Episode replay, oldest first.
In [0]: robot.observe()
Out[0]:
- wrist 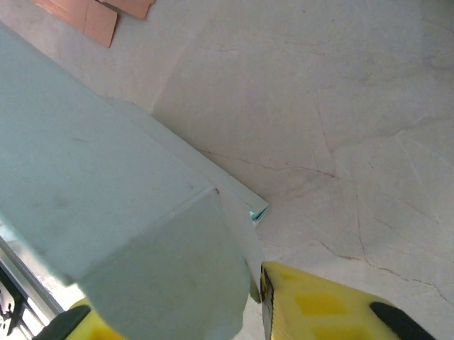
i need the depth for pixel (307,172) ~190 mm.
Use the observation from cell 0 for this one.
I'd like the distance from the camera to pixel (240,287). ~87 mm.
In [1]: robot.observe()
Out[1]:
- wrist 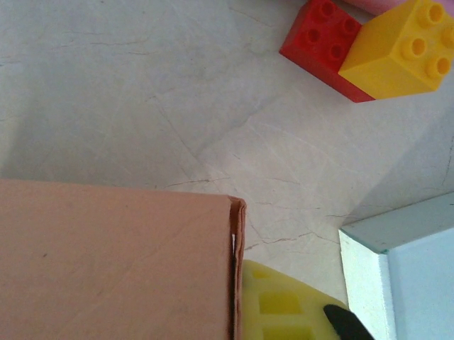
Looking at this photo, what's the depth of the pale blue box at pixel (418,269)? ~163 mm.
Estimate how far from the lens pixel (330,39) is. ~154 mm.
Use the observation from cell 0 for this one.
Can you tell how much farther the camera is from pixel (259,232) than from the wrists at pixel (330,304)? ~138 mm.
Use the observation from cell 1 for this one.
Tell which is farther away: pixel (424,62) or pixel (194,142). Pixel (194,142).
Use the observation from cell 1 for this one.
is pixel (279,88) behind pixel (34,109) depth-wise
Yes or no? Yes.
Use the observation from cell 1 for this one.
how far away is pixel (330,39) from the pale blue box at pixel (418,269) ~143 mm.
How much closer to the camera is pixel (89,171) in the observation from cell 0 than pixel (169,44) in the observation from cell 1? 88 mm.
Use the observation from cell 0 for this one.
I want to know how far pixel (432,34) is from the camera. ~155 mm.
